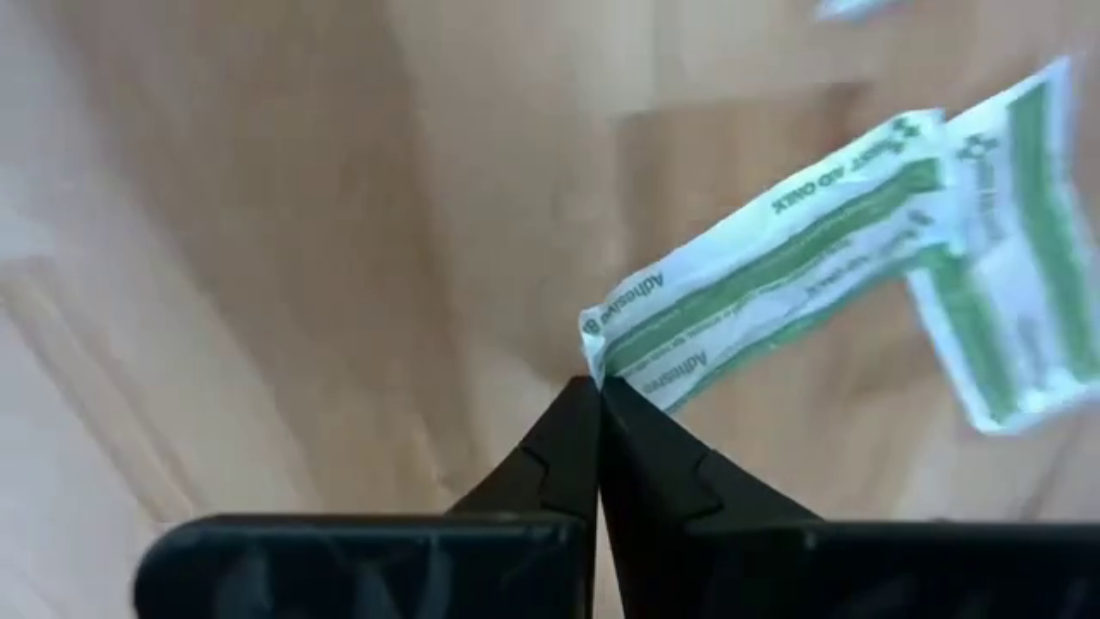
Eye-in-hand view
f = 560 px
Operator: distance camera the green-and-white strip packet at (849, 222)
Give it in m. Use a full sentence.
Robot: Relative to the camera, the green-and-white strip packet at (849, 222) sits at a depth of 0.104 m.
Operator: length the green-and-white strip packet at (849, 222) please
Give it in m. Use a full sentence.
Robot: The true length of the green-and-white strip packet at (849, 222), not its pixel size, is 0.077 m.
